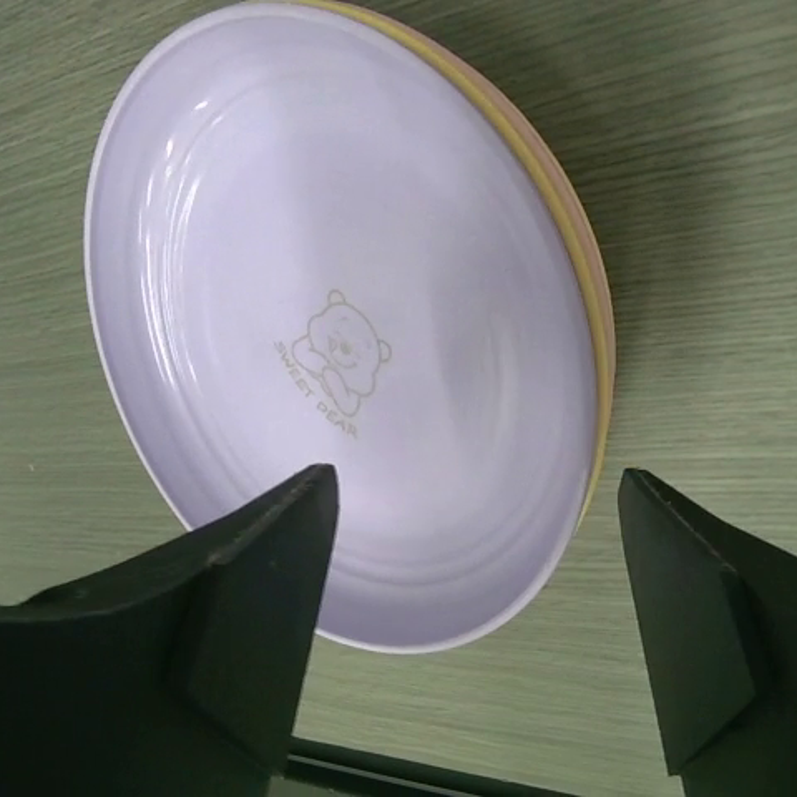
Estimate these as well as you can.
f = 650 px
**Question:** In the left-right direction, how far is the lavender plate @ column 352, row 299 from the fingers? Measure in centimetres. Return JSON. Count right as positive.
**Answer:** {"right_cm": -4.4}

**Question:** If the end effector travels 5 centimeters straight along where it's pointed, does it stop short of the lavender plate? Return JSON.
**Answer:** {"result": true}

